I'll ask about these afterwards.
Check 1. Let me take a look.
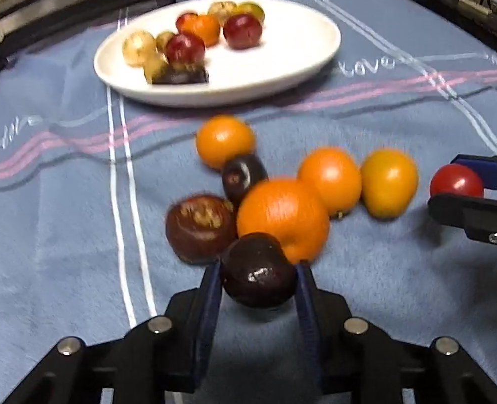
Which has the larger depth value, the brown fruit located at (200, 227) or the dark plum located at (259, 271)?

The brown fruit

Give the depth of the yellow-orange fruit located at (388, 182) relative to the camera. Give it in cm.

Approx. 15.7 cm

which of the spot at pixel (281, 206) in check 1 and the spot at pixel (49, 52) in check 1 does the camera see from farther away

The spot at pixel (49, 52) in check 1

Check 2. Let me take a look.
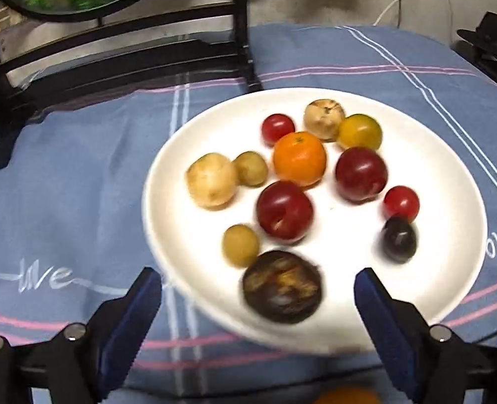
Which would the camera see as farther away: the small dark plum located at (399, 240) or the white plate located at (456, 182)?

The white plate

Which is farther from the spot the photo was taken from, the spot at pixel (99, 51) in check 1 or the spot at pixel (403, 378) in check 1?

The spot at pixel (99, 51) in check 1

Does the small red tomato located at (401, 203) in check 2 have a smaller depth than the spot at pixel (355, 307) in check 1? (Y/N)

N

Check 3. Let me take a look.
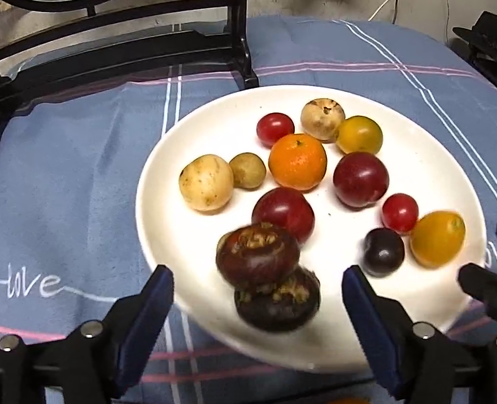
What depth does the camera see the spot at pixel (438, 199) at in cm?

Approx. 21.7 cm

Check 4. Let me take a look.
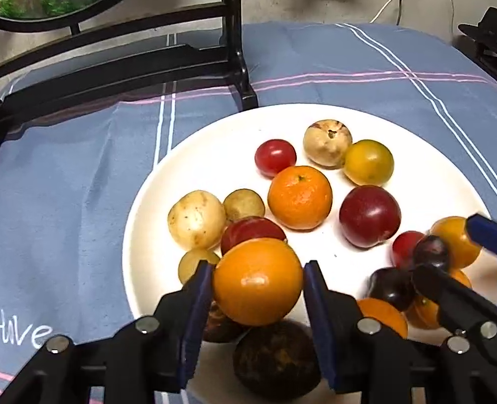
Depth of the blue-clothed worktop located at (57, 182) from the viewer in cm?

Approx. 24.8 cm

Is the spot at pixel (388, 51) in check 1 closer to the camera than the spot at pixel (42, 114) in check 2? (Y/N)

Y

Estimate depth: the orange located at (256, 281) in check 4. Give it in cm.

Approx. 10.8 cm

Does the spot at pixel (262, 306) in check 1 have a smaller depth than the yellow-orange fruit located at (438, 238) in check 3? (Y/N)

Y

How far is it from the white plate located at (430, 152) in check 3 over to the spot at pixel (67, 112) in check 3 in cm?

Approx. 38.9 cm

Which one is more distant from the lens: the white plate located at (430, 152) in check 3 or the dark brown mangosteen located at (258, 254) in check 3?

The white plate

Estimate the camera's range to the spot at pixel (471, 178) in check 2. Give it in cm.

Approx. 20.0 cm

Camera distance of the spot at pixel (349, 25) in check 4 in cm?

Approx. 45.4 cm

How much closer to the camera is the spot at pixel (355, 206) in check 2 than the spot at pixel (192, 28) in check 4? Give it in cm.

61.5 cm

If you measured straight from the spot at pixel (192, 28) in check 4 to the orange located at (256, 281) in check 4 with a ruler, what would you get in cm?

Approx. 94.6 cm

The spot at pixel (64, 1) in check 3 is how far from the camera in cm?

Approx. 23.8 cm

